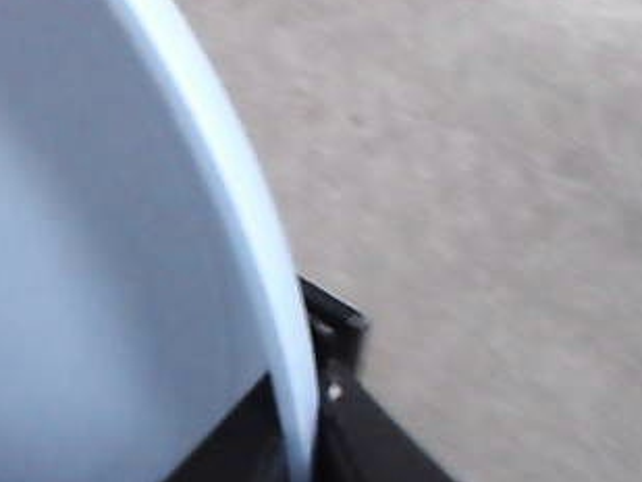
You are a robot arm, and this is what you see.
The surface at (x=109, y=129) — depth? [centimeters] approx. 13.0 cm
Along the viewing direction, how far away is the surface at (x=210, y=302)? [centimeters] approx. 13.4 cm
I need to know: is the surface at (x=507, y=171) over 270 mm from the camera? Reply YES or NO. YES
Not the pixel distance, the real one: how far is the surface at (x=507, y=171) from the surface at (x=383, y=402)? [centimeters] approx. 19.6 cm
